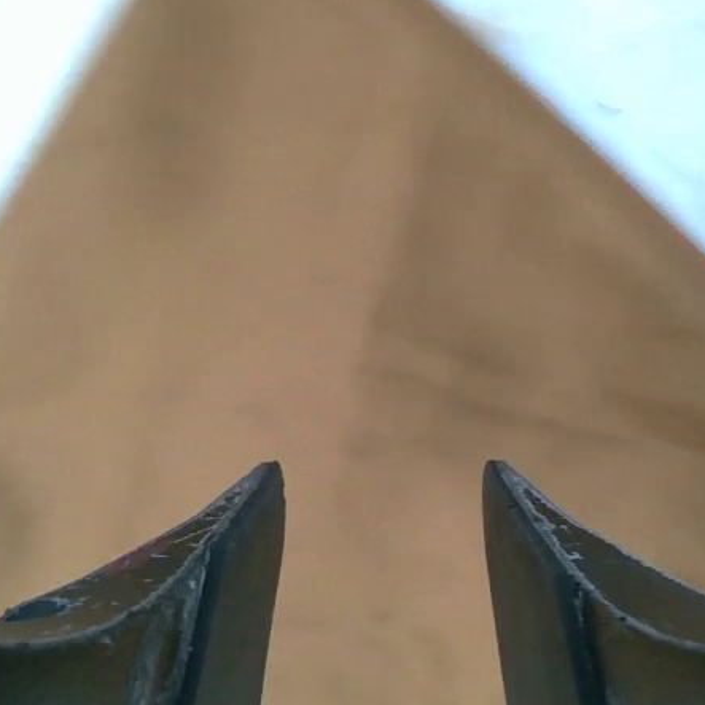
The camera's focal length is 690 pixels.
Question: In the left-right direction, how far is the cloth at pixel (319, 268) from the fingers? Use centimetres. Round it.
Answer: Left by 2 cm.

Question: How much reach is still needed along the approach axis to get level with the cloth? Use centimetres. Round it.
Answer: Approximately 7 cm.

